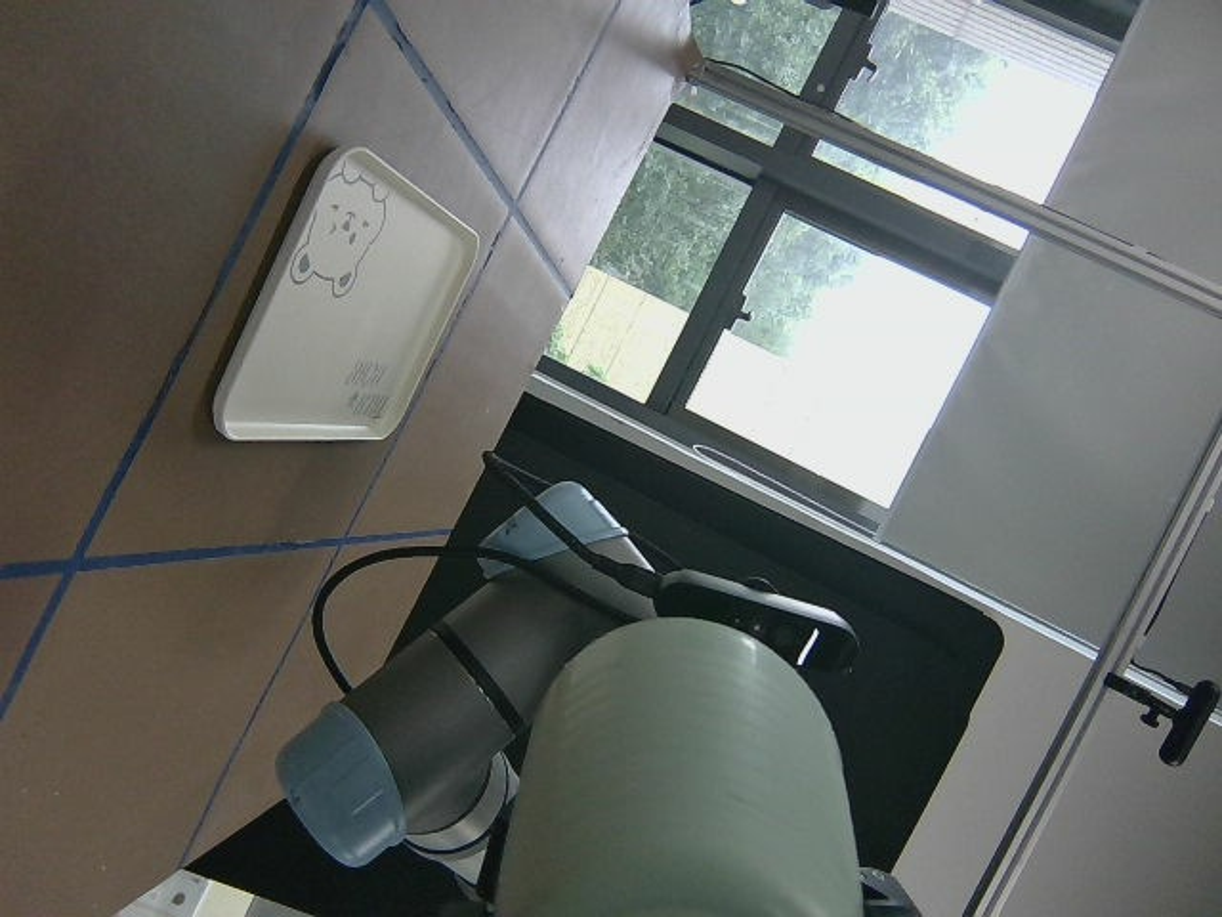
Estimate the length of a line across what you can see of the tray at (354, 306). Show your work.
Real span ≈ 22.0 cm
Edges: (295, 438), (410, 184)
Span in pixels = √((410 − 295)² + (438 − 184)²) = 279 px
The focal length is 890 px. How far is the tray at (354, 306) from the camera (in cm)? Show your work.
Depth = focal length × real span / span in pixels = 890 × 22.0 / 279 = 70.2 cm
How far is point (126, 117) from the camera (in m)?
0.417
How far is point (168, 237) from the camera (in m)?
0.481
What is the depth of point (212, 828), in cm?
98.1
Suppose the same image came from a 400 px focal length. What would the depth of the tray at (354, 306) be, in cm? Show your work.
Depth = focal length × real span / span in pixels = 400 × 22.0 / 279 = 31.5 cm
